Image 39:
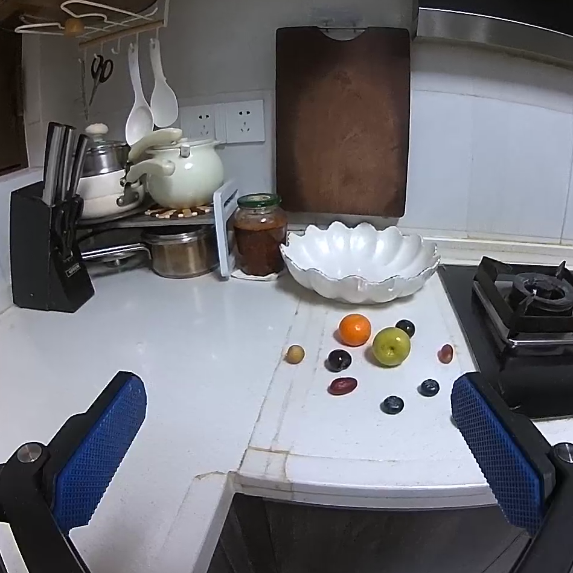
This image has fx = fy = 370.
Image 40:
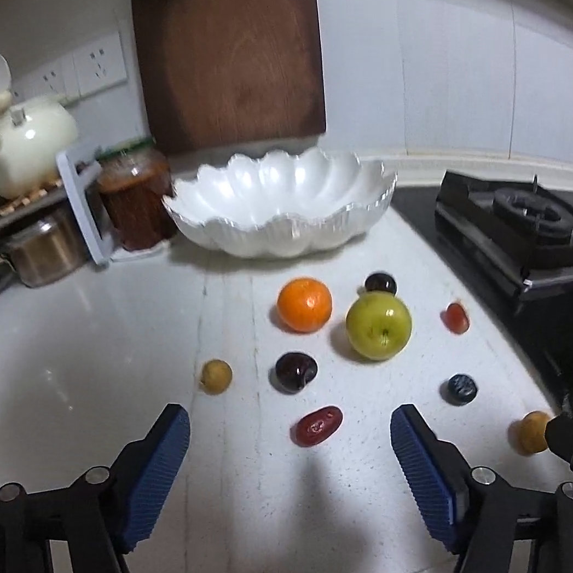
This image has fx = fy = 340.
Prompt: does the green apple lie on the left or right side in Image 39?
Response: right

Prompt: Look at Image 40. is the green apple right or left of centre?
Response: right

